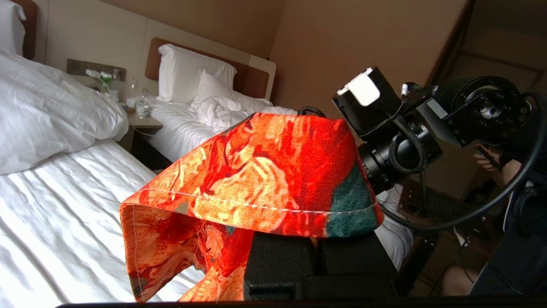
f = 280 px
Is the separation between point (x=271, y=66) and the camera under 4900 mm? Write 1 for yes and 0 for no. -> 1
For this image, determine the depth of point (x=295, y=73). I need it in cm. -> 295.1 cm
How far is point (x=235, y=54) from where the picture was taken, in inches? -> 103.9 in
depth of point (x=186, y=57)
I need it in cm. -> 206.0 cm
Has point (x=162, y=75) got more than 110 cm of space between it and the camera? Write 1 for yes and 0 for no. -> 1
